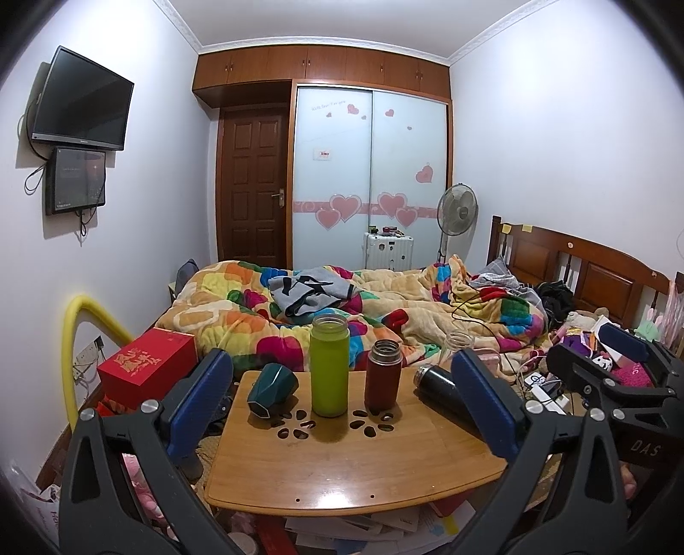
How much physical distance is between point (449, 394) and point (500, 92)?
84.13 inches

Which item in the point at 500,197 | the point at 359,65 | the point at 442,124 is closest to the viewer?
the point at 500,197

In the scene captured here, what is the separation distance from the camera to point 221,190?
2.692 meters

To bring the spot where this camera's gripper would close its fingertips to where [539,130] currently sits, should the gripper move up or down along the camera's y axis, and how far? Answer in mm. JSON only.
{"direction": "up", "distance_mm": 949}

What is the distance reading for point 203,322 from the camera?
2.298 feet

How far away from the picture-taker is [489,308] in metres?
0.911

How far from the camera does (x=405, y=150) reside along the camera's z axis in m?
2.224

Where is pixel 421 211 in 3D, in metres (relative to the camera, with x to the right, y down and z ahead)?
(0.761, -0.620, 2.408)

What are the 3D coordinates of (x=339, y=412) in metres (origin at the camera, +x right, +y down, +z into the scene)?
(-0.006, 0.236, 0.410)

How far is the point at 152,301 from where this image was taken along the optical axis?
1559mm

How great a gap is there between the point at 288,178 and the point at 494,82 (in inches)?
77.57

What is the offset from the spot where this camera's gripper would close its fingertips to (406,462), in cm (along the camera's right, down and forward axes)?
(9.6, 24.4, 17.9)

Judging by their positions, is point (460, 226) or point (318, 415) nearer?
point (318, 415)

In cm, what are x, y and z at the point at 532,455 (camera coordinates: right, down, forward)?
(5.4, 5.2, 4.7)

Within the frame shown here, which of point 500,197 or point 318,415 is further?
point 500,197

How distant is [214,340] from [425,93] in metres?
2.668

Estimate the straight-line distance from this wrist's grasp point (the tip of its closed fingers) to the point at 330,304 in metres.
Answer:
0.849

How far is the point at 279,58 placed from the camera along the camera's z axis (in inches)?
69.82

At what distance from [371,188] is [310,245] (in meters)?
0.769

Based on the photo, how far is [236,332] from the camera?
27.41 inches

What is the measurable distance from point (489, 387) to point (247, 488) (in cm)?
35.0

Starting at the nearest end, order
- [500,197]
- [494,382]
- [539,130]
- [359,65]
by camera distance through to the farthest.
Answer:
[494,382]
[539,130]
[500,197]
[359,65]

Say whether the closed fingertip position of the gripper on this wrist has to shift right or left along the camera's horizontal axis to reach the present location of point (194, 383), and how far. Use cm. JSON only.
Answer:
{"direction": "left", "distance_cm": 5.9}

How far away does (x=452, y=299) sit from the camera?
106.8 cm

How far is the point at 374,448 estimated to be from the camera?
0.342 m

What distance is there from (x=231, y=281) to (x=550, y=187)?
182.7 cm
